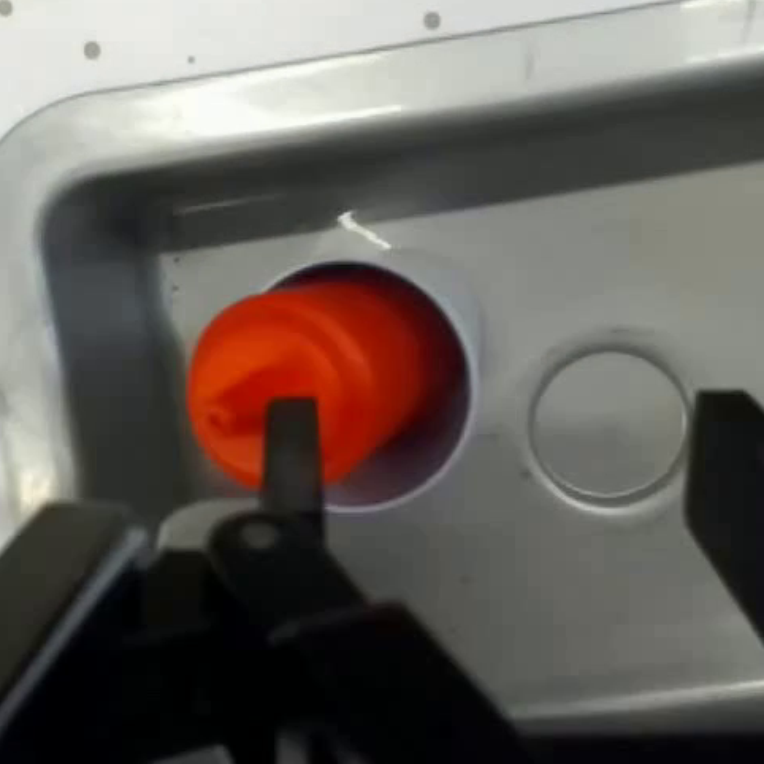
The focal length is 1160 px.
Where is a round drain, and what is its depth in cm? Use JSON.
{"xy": [611, 414], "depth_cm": 27.9}
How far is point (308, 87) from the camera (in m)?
0.211
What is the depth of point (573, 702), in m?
0.288
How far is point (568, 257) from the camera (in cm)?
27.5
